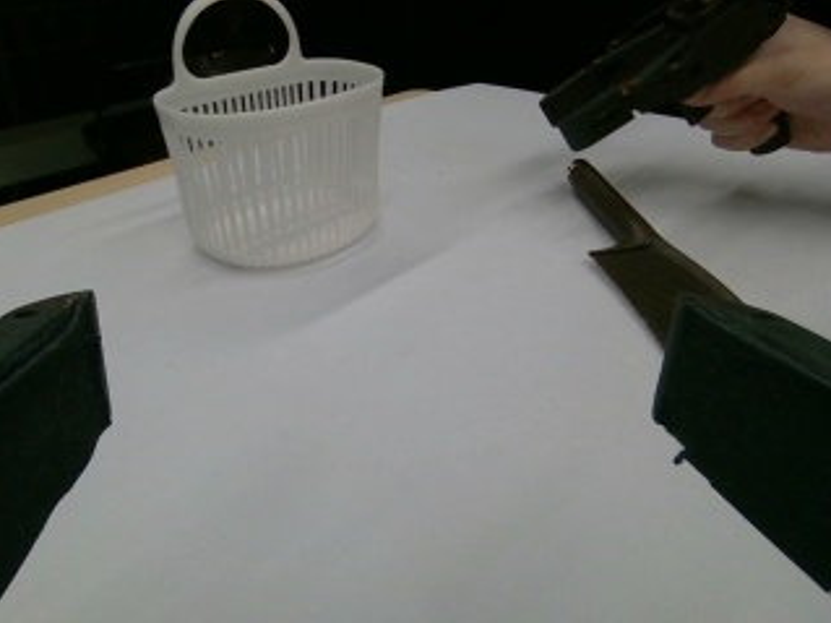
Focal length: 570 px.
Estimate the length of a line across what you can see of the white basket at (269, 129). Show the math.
Real span ~ 12.2 cm
Edges: (162, 131), (379, 131)
Apparent span = 379 - 162 = 217 px
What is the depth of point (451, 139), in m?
0.545
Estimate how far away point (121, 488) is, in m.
0.206
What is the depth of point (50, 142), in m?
1.516
